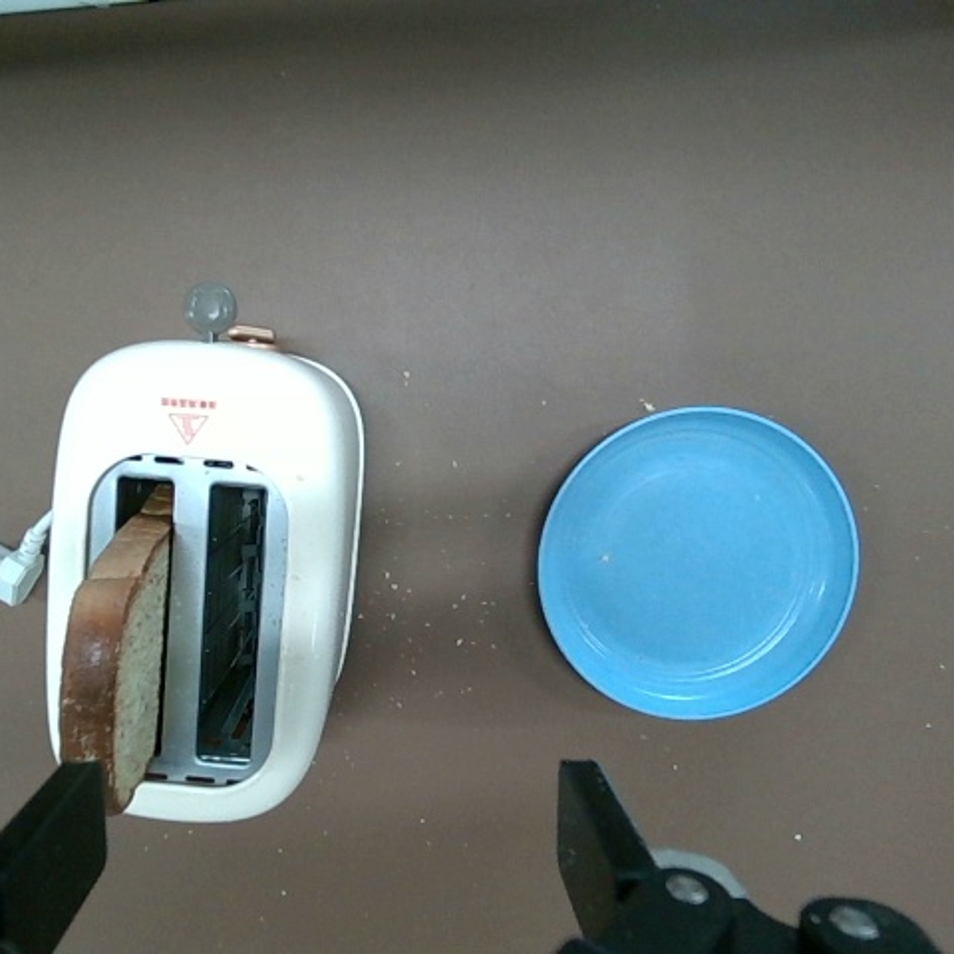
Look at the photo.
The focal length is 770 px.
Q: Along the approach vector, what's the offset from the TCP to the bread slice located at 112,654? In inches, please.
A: Around 4.2 in
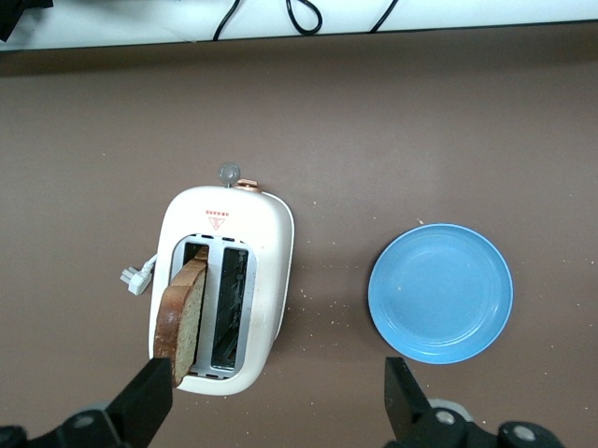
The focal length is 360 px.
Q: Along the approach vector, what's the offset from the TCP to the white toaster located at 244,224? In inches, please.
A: Around 8.1 in
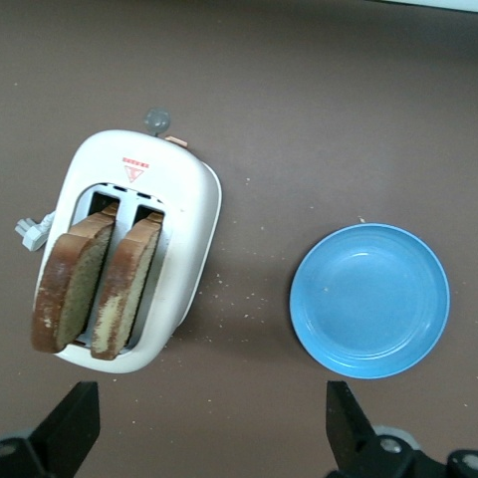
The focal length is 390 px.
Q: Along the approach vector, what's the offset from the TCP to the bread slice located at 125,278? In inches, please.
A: Around 4.1 in
